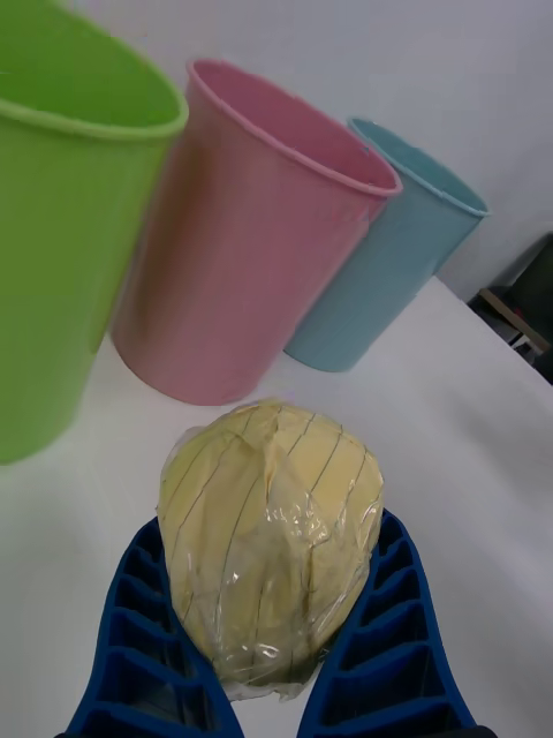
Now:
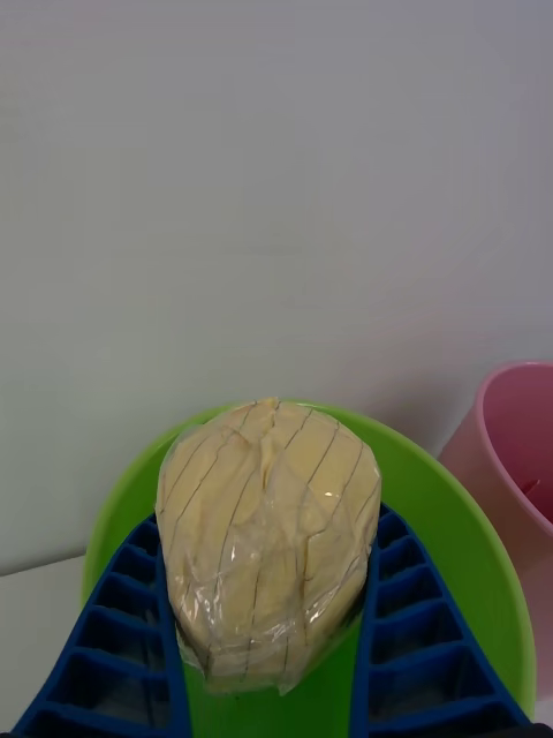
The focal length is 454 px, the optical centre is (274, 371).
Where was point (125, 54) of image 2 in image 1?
out of view
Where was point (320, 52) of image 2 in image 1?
out of view
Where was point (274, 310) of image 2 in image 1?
out of view
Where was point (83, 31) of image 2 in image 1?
out of view
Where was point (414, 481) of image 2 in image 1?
[126, 77]
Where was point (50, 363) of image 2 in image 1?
out of view
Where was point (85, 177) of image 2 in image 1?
out of view
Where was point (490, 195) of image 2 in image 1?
out of view
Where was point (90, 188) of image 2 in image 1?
out of view
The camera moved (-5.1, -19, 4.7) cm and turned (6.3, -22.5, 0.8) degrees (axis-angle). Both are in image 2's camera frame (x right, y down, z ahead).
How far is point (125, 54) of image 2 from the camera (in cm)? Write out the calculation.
Same point in image 1: out of view, so can't triangulate
Depth by eye ≈ 19.0 cm
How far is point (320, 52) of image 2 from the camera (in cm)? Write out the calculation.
Same point in image 1: out of view, so can't triangulate
Depth by eye ≈ 21.7 cm
